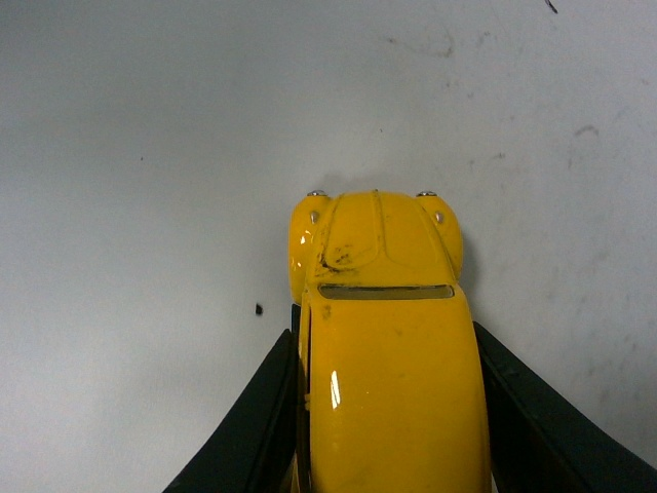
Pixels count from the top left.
How far does the camera sit from the point at (x=457, y=468)?
2.8 inches.

Seen from the camera, which is farther off, the point at (x=368, y=336) or the point at (x=604, y=212)?
The point at (x=604, y=212).

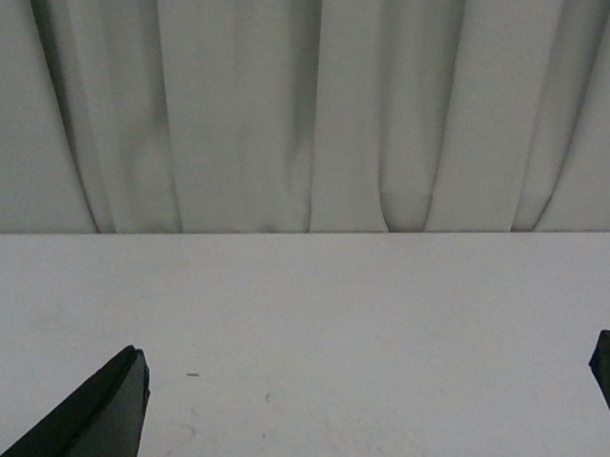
How far does the camera sit from the point at (x=60, y=254)?
21.7 inches.

Seen from the camera, which is farther off, the point at (x=416, y=113) or the point at (x=224, y=360)?
The point at (x=416, y=113).

